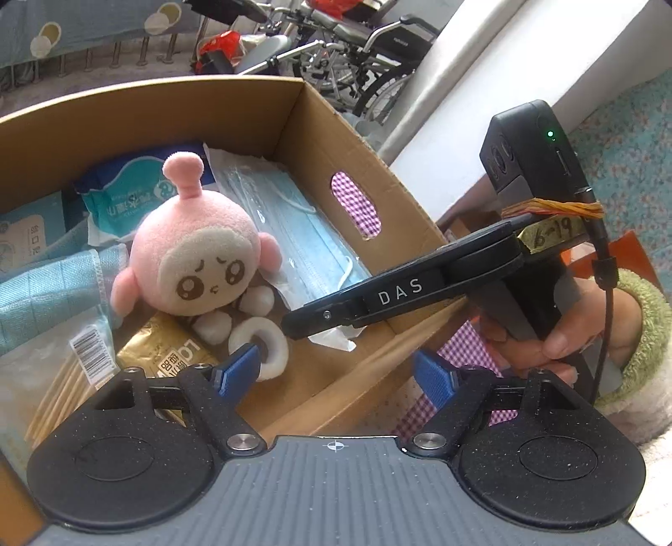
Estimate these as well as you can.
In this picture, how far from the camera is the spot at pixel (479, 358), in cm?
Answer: It's 35.2 cm away.
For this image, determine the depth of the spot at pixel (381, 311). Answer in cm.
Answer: It's 15.4 cm away.
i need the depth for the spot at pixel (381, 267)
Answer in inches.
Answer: I'd say 11.8 in.
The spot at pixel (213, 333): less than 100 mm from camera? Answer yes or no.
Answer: no
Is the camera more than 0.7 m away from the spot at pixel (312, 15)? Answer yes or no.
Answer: yes
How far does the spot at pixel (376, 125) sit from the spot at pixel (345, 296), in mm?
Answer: Estimated: 1177 mm.
